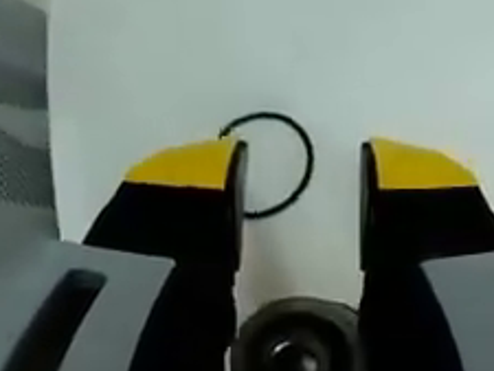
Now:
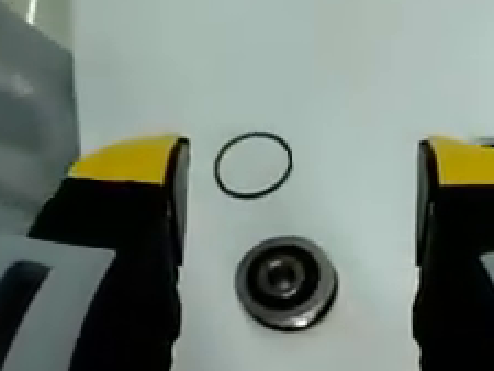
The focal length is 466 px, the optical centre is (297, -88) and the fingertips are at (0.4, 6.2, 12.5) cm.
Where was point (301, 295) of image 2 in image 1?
out of view
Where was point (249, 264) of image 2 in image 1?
[247, 341]
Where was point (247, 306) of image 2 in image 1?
out of view
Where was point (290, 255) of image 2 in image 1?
[306, 329]
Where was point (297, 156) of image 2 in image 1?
[318, 145]
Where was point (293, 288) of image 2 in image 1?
out of view
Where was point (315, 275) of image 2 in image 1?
[346, 364]
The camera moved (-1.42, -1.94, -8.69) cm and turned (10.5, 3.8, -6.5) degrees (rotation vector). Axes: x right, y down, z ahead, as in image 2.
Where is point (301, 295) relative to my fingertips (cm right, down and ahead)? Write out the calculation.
Match in image 1: out of view, so can't triangulate
Depth ≈ 13.6 cm
Right of the camera ≈ 0.2 cm
Down from the camera ≈ 14.9 cm
Offset = (right, down, depth) - fingertips = (0.2, 14.9, 13.6) - (0.4, 6.2, 12.5) = (-0.2, 8.7, 1.1) cm
Between the fingers? no
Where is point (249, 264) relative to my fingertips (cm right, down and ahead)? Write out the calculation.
Match in image 1: (247, 341)
Lens distortion: too large to triangulate
Depth ≈ 15.3 cm
Right of the camera ≈ -2.0 cm
Down from the camera ≈ 14.7 cm
Offset = (right, down, depth) - fingertips = (-2.0, 14.7, 15.3) - (0.4, 6.2, 12.5) = (-2.4, 8.5, 2.8) cm
Between the fingers? no
